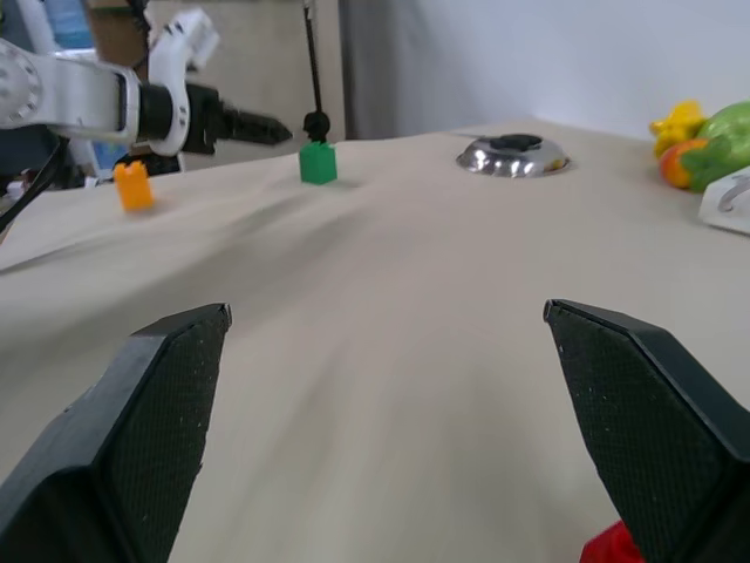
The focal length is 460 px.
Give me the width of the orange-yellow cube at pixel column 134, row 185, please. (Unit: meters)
Approx. 0.035 meters

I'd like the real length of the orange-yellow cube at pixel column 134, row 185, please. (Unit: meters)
Approx. 0.054 meters

